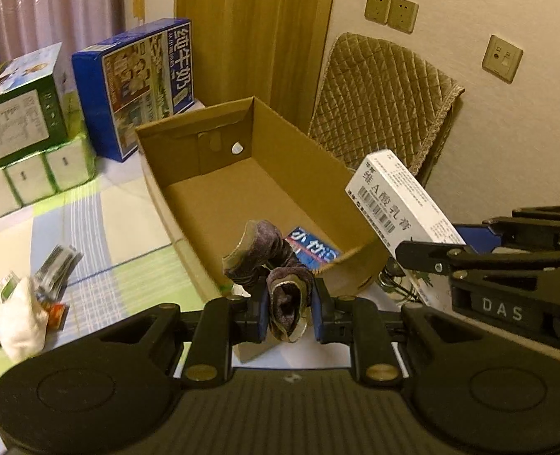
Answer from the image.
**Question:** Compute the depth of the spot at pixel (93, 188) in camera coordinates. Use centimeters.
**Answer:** 49.6 cm

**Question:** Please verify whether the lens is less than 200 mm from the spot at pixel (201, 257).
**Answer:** no

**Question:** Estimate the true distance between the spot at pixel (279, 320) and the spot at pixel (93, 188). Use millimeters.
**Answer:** 513 mm

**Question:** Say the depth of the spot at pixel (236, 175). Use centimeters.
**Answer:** 55.0 cm

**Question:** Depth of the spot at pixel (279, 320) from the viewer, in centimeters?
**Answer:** 13.5 cm

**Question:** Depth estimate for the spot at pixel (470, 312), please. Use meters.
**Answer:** 0.118 m

